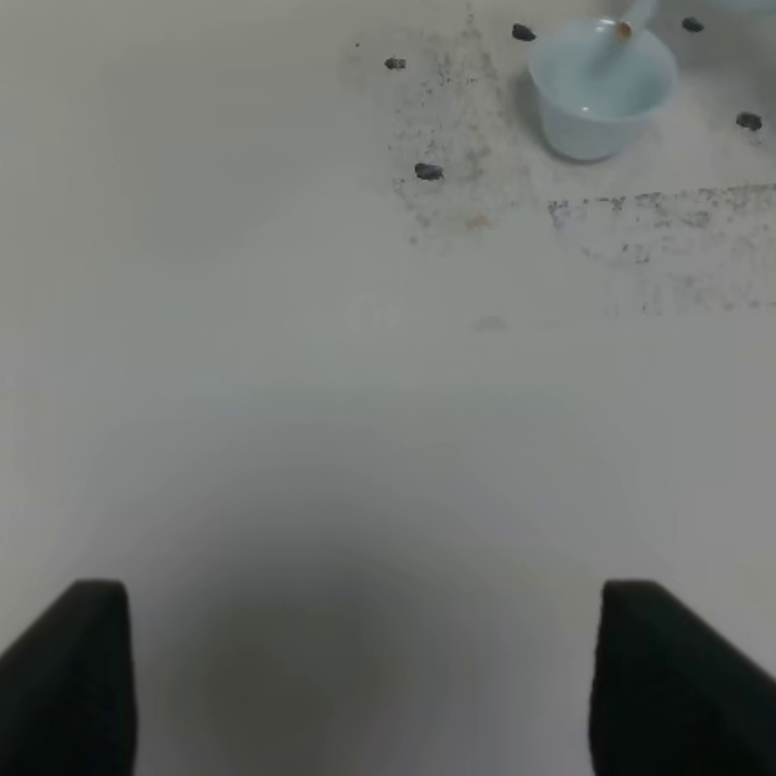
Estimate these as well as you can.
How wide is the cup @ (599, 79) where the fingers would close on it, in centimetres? 5.3
